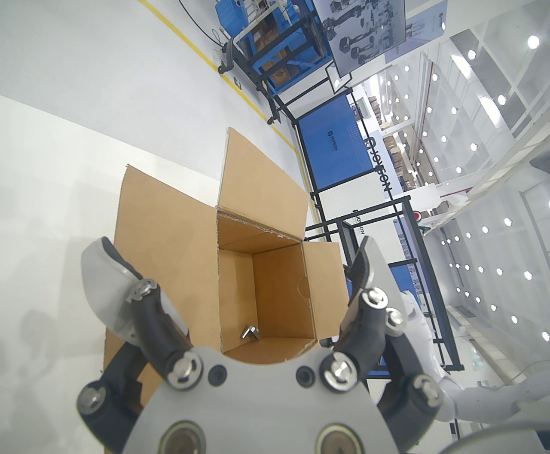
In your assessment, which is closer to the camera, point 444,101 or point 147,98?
point 147,98

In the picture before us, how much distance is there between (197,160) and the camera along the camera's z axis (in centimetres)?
144.1

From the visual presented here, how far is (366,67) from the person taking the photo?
287.1cm

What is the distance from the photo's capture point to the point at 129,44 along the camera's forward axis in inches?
45.71

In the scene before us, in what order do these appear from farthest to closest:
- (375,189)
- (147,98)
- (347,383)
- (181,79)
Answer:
(375,189)
(181,79)
(147,98)
(347,383)

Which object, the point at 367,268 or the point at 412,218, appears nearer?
the point at 367,268

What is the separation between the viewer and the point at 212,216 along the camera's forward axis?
25.0cm

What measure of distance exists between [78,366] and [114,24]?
5.826 ft

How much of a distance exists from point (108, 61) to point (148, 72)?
0.858ft

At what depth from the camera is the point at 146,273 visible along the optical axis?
15.8cm

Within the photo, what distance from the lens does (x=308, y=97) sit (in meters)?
3.361

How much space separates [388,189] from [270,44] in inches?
96.11

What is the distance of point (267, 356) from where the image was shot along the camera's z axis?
1.162 feet

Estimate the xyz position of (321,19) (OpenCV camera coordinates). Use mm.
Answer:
(575, -2088, 1891)

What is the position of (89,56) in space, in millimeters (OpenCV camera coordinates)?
(-876, -875, 934)

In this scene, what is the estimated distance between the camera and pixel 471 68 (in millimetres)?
2940

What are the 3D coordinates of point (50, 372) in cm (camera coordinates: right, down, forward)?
(-22.7, 15.1, 19.4)

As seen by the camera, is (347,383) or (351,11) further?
(351,11)

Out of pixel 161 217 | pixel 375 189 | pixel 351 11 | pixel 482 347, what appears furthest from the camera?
pixel 482 347

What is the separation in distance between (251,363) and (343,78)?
141.05 inches

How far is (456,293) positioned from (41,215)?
6.365m

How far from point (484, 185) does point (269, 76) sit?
413.0 cm

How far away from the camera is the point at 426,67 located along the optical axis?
3448mm
